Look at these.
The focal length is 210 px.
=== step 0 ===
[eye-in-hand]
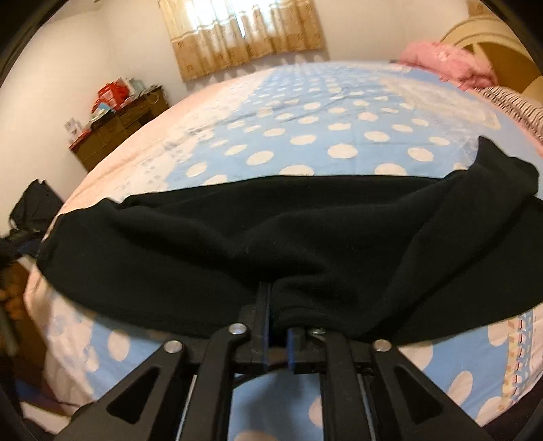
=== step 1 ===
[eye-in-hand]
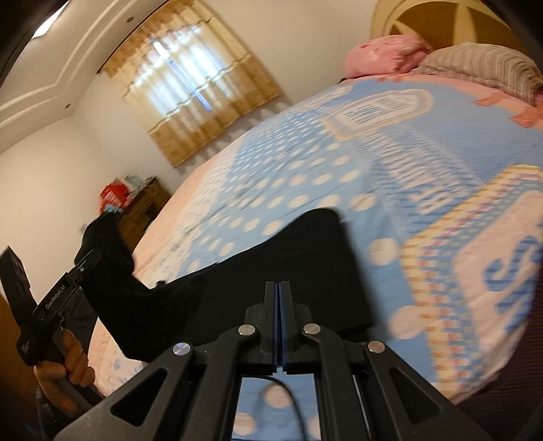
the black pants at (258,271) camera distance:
23.5 cm
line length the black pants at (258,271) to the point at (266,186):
23.4 cm
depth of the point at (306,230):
24.8 cm
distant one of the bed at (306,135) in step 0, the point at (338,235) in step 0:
the bed at (306,135) in step 0
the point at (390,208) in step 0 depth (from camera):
11.0 cm
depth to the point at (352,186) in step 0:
13.8 cm
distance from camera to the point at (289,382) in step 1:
14.6 cm
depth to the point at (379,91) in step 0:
31.5 cm
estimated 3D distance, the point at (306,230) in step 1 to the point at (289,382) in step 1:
16.9 cm
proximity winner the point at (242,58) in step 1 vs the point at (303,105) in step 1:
the point at (303,105) in step 1
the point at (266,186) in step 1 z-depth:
42.2 cm
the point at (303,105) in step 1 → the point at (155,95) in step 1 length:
187.2 cm
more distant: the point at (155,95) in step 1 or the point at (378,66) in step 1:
the point at (155,95) in step 1
